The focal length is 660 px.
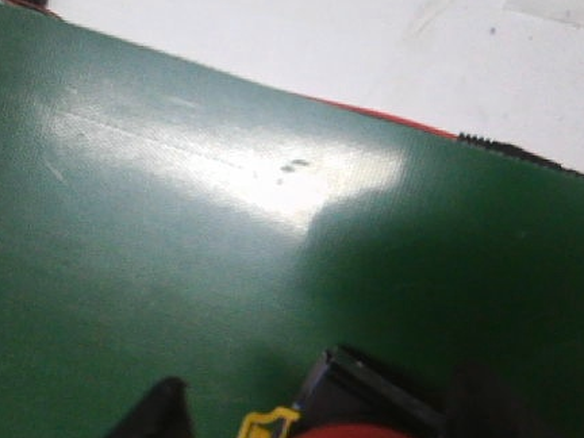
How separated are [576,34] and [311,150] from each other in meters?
0.121

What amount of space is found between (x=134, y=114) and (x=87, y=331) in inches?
2.29

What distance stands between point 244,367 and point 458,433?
0.074 m

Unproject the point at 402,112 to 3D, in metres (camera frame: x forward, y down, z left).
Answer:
(0.235, -0.038, -0.039)

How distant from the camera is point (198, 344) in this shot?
170 millimetres

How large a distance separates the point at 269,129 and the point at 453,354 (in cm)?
7.3

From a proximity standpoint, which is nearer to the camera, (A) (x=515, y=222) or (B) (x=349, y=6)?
(A) (x=515, y=222)

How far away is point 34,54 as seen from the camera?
182 mm

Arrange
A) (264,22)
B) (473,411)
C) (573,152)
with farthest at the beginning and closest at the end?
(264,22) → (573,152) → (473,411)

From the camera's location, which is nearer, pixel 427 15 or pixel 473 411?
pixel 473 411

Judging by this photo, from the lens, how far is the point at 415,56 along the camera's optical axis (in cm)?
23.7

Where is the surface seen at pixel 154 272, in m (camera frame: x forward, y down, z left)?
(0.173, 0.014, 0.036)

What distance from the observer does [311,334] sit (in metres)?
0.166

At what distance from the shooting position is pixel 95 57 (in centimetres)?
18.0

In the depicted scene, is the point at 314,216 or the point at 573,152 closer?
the point at 314,216

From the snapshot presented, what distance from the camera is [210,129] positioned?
17.4 centimetres

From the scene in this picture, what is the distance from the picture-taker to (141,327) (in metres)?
0.173

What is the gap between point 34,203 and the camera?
0.179 m

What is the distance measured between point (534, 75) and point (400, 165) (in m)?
0.094

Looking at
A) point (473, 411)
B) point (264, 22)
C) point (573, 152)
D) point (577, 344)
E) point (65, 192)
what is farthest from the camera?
point (264, 22)

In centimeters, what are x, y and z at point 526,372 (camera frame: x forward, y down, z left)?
(15.8, 3.7, -5.7)

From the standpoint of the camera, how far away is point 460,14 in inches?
9.32
